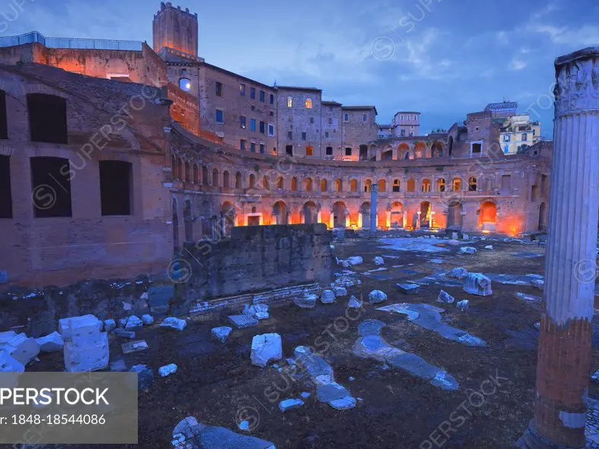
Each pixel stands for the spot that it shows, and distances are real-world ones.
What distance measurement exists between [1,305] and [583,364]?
1190 centimetres

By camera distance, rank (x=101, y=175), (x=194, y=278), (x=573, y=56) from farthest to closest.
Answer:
1. (x=101, y=175)
2. (x=194, y=278)
3. (x=573, y=56)

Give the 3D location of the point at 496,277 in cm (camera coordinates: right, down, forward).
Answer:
(910, 246, 1537)

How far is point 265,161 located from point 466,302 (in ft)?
93.1

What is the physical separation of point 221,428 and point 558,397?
184 inches

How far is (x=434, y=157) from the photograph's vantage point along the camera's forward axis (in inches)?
1684

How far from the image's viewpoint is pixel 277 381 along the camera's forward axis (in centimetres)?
650

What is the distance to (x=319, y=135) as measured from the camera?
151 ft

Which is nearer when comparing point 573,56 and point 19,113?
point 573,56

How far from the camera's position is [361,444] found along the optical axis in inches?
186

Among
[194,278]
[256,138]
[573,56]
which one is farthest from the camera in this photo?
[256,138]

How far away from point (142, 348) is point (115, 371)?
4.05 ft

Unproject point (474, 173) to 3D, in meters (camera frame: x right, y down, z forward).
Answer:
(20.22, -5.90, 38.78)

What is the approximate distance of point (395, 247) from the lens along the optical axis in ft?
87.6

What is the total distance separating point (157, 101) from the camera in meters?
15.4

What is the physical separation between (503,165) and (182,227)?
3404cm

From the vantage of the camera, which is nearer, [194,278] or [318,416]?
[318,416]

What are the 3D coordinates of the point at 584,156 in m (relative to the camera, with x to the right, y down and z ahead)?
(3.36, -0.80, 3.94)

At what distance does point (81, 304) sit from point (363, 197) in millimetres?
38072

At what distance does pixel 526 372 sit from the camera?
6.65 metres

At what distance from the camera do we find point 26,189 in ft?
42.5

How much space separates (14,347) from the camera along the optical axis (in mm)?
6979
